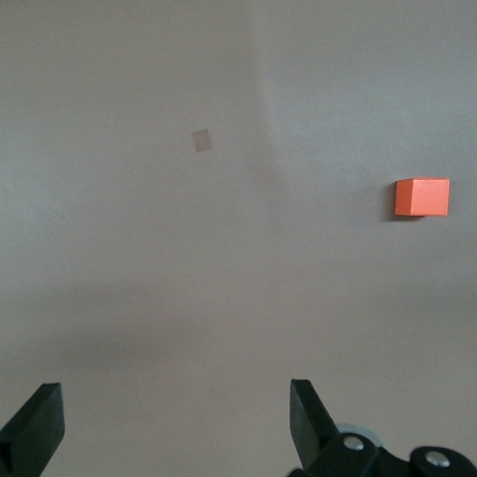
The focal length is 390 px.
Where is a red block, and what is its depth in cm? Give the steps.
Pixel: (421, 196)
Opposite edges: (422, 177), (422, 215)
Size in the image = 215 - 177 = 38 px
True size ≈ 4.9 cm
Distance from the camera = focal length * true size / size in the image = 390 * 4.9 / 38 = 50.3 cm
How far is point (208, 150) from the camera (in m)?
0.55
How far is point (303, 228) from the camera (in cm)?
55.8
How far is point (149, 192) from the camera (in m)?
0.56
